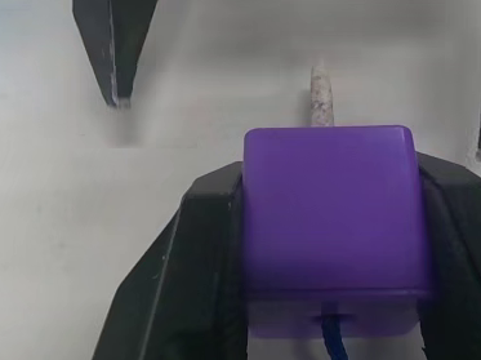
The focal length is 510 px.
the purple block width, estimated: 1.1 inches
